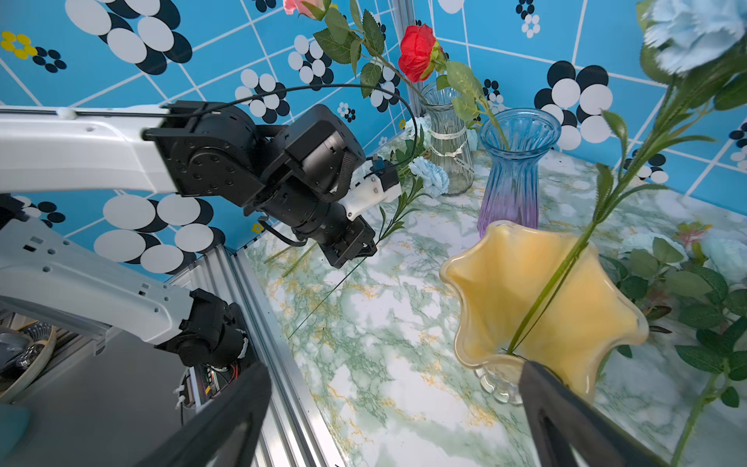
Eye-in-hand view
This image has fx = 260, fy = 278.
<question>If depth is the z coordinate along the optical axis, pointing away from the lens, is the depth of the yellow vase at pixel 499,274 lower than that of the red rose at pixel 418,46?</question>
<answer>Yes.</answer>
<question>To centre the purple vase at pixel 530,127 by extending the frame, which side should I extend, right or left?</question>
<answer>Right.</answer>
